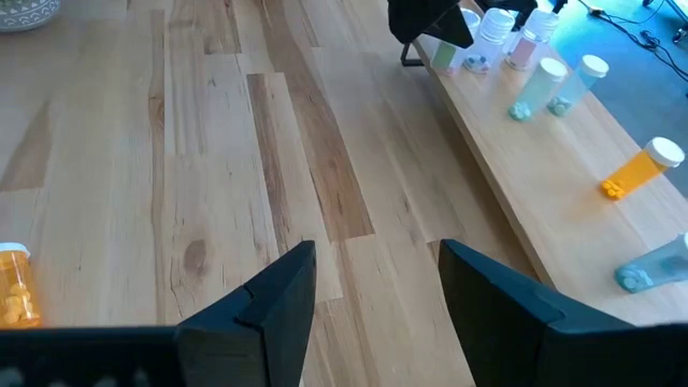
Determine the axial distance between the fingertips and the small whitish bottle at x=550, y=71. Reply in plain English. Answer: It's 0.244 meters.
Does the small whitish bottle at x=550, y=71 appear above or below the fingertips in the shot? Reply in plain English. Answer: In the shot, the small whitish bottle at x=550, y=71 is above the fingertips.
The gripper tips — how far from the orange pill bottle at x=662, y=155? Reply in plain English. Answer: roughly 0.301 meters
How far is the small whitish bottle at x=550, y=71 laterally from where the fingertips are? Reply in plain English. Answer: 0.174 meters to the right, roughly.
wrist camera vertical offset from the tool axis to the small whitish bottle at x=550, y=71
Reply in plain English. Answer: Around 0.050 meters up, I think.
